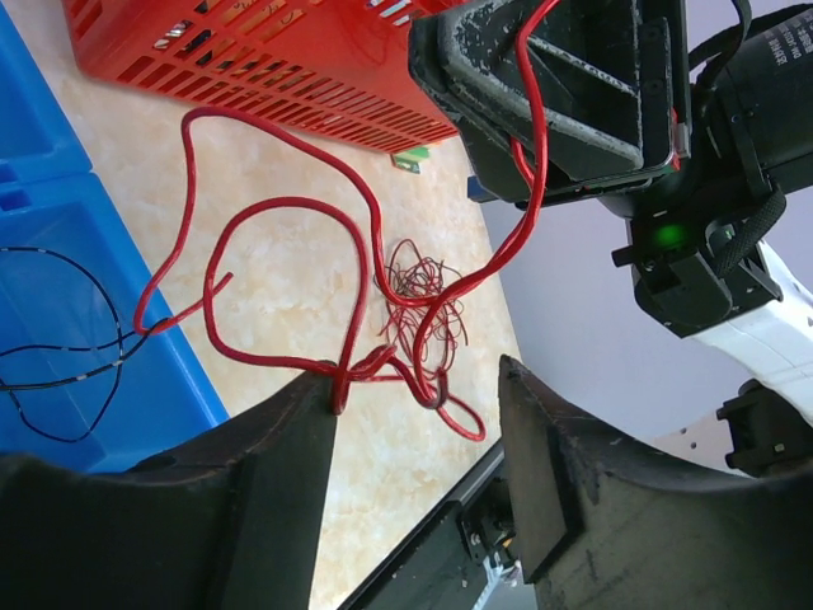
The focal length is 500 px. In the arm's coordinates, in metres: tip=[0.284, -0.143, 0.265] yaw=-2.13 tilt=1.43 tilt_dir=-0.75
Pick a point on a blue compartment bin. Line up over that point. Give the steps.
Blue compartment bin: pixel (165, 403)
Spot straight below the gripper: (71, 450)
Error right in the picture ~ 0.007 m
Error up in the picture ~ 0.016 m
Picture right, in the arm's axes = (cos(yaw), sin(yaw)) = (cos(-2.13), sin(-2.13)) = (-0.531, -0.848)
Picture up, in the arm's axes = (-sin(yaw), cos(yaw)) = (0.848, -0.531)
Move = error right * picture right + error up * picture up = 0.007 * (-0.531, -0.848) + 0.016 * (0.848, -0.531) = (0.010, -0.014) m
Target = tip + move = (0.284, -0.143) + (0.010, -0.014) = (0.294, -0.157) m
Distance to move = sqrt(0.010**2 + (-0.014)**2) = 0.017 m
Lined up to begin with (within 0.02 m)? 0.017 < 0.02, so yes
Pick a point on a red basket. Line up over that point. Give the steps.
Red basket: pixel (318, 66)
Spot straight below the gripper: (71, 450)
Error right in the picture ~ 0.041 m
Error up in the picture ~ 0.271 m
Picture right, in the arm's axes = (cos(yaw), sin(yaw)) = (cos(-2.13), sin(-2.13)) = (-0.531, -0.848)
Picture up, in the arm's axes = (-sin(yaw), cos(yaw)) = (0.848, -0.531)
Move = error right * picture right + error up * picture up = 0.041 * (-0.531, -0.848) + 0.271 * (0.848, -0.531) = (0.208, -0.179) m
Target = tip + move = (0.284, -0.143) + (0.208, -0.179) = (0.492, -0.322) m
Distance to move = sqrt(0.208**2 + (-0.179)**2) = 0.274 m
Lined up to begin with (within 0.02 m)? 0.274 >= 0.02, so no
